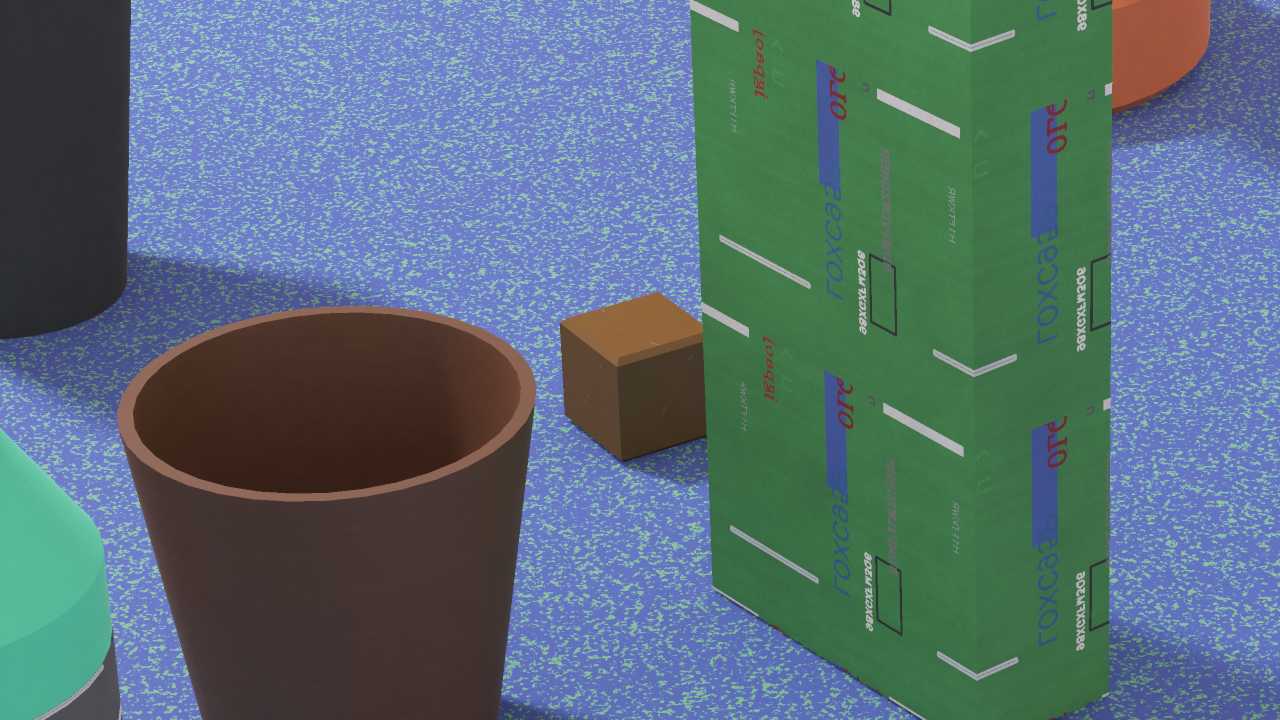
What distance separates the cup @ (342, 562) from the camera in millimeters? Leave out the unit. 867
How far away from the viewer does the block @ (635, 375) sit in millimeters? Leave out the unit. 1019
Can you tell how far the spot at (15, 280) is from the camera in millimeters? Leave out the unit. 1087
